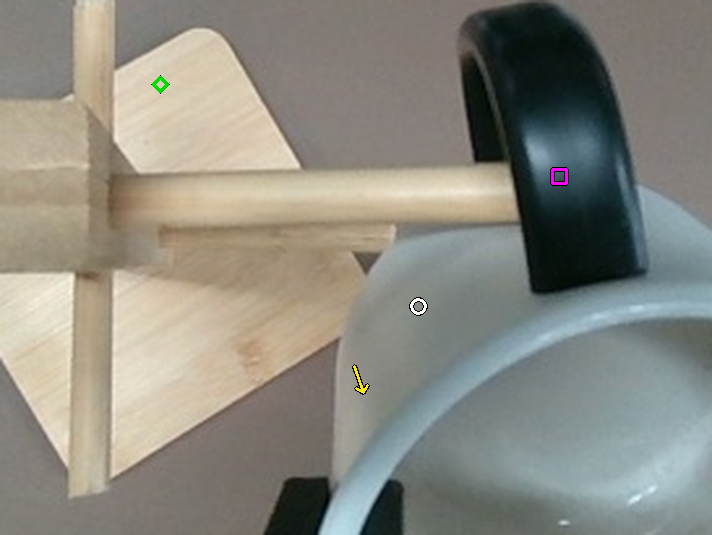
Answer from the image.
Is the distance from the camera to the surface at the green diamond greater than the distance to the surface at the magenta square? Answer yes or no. Yes.
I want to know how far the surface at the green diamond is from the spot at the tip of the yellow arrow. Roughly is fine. Around 35 centimetres.
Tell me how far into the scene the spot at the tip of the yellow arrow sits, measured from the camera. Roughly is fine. Around 15 centimetres.
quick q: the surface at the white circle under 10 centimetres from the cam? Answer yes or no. No.
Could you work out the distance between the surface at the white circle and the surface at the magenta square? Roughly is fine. Around 4 centimetres.
